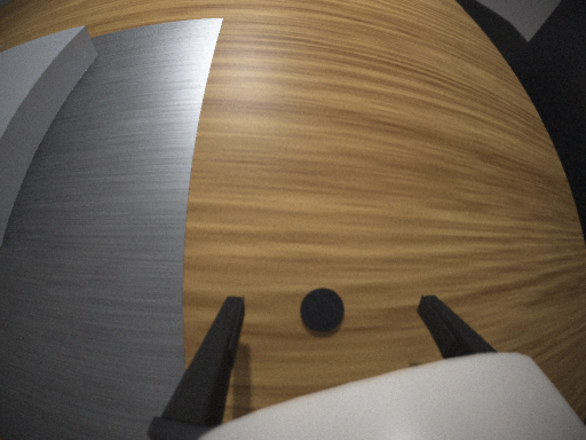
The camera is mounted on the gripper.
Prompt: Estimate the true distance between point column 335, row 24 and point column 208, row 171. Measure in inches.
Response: 7.7 in

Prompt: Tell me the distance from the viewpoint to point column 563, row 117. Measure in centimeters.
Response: 39.1 cm

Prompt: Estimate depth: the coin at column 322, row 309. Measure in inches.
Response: 4.5 in

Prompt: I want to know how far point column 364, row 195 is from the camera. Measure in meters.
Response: 0.141 m

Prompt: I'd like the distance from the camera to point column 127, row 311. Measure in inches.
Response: 4.0 in

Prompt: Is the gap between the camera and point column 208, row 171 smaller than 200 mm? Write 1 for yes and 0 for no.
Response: 1

